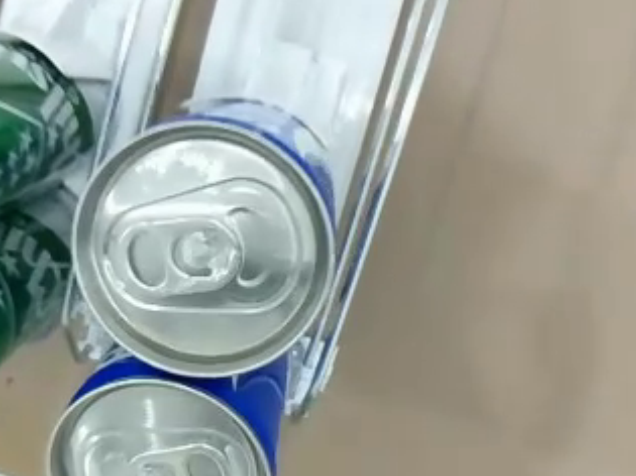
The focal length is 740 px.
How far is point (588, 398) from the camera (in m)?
0.30
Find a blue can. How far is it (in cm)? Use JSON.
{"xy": [164, 458], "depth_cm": 15.8}
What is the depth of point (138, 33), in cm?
24.9
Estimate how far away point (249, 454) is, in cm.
15.8
